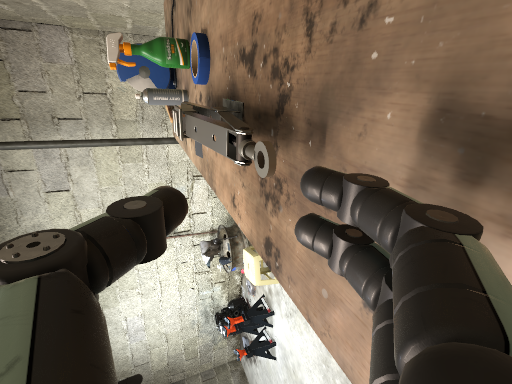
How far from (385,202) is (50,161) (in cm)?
276.0

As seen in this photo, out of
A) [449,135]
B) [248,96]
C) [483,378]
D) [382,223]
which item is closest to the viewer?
[483,378]

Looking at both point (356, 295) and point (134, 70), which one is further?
point (134, 70)

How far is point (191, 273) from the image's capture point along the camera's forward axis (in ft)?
10.375

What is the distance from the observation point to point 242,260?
265.1 cm

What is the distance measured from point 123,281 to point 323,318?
309.3 cm

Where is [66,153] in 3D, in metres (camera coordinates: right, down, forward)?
(-1.610, -0.327, 2.214)

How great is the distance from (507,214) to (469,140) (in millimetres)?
42

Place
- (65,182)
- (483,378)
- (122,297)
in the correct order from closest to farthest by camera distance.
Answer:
(483,378), (65,182), (122,297)

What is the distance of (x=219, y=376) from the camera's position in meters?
3.819

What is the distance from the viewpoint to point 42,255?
78 millimetres

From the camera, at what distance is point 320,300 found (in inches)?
11.41

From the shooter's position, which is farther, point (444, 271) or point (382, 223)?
point (382, 223)

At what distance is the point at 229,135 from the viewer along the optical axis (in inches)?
13.54

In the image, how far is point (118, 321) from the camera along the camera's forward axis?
9.852 feet

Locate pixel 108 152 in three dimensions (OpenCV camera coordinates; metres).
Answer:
(-1.326, -0.355, 2.342)

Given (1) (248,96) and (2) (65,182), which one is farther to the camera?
(2) (65,182)

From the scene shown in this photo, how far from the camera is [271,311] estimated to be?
2.647 m

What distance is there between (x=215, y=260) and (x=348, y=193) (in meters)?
3.268

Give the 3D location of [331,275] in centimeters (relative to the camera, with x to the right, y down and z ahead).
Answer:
(7.7, 8.5, 26.7)

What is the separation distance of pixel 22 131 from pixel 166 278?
6.424ft

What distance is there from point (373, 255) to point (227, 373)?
4619 millimetres

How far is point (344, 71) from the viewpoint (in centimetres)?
22.0
